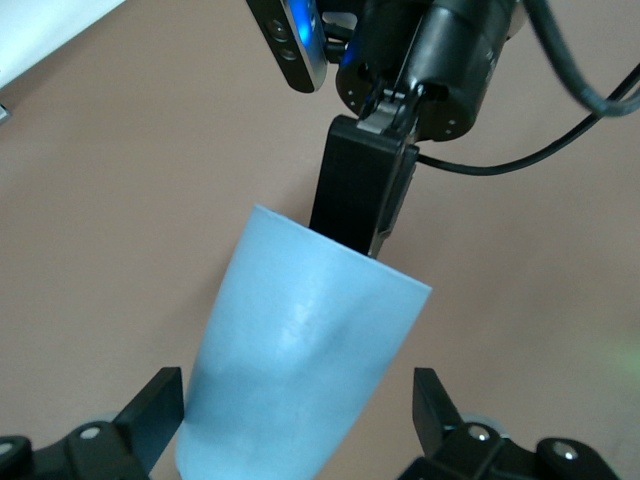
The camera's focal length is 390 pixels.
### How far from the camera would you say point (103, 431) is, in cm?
10.4 centimetres

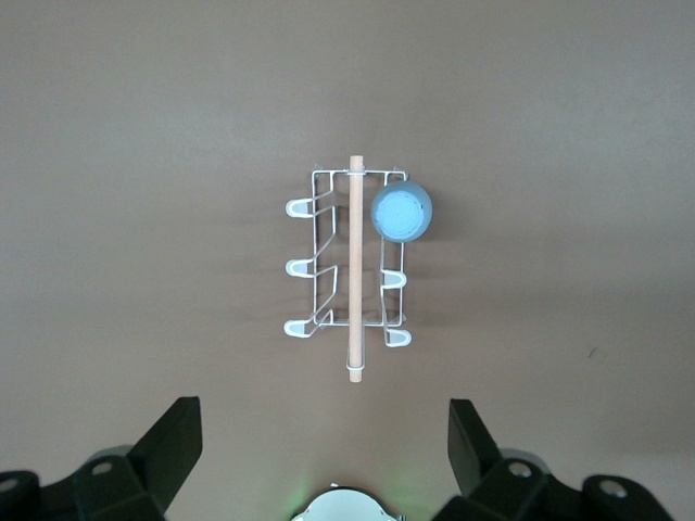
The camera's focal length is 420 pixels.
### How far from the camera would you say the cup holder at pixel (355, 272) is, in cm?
45.8 centimetres

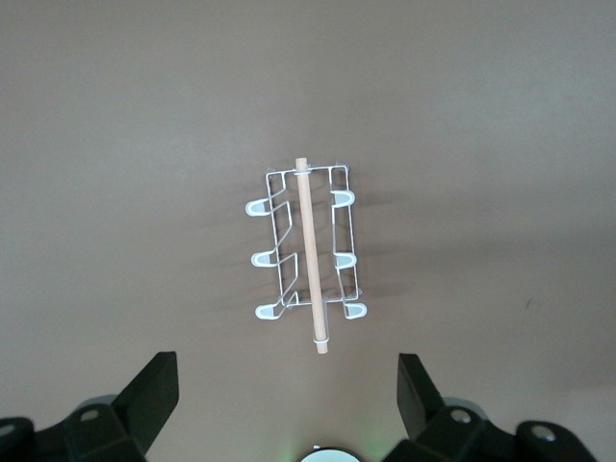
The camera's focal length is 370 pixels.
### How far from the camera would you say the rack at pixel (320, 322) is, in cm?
47.4 centimetres

